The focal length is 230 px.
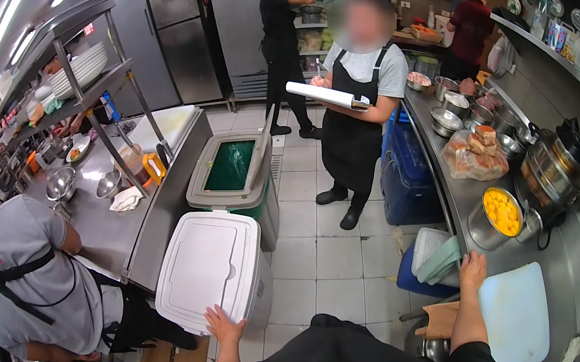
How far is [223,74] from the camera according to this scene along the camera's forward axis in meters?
2.462

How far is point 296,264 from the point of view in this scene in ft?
5.077

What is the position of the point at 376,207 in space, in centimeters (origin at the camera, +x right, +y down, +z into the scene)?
(69.1, 21.7, 175.8)

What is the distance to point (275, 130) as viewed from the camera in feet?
7.704

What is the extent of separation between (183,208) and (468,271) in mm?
1163

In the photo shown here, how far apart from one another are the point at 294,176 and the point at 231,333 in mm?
1588

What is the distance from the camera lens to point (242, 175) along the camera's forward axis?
147.2cm

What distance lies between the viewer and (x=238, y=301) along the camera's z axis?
0.727m

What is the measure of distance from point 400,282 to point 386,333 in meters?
0.371

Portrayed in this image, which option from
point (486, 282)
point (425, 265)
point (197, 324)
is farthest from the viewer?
point (425, 265)

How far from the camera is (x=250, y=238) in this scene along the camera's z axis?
0.880 meters

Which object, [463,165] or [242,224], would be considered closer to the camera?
[463,165]

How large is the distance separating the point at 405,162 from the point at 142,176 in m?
1.384

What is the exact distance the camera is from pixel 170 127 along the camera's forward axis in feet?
3.490

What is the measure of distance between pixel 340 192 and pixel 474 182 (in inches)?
42.09

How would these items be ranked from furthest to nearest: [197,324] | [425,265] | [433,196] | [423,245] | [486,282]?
[433,196]
[423,245]
[425,265]
[197,324]
[486,282]

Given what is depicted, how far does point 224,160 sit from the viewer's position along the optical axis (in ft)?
4.679

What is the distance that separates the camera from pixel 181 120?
1130 mm

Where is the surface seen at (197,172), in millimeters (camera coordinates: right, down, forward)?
(-492, -43, 1168)

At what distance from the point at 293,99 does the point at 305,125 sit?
0.335 m

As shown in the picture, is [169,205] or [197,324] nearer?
[197,324]

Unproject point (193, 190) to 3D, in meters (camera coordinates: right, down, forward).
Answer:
(-0.484, 0.046, 1.089)

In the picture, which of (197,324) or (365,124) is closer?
(197,324)
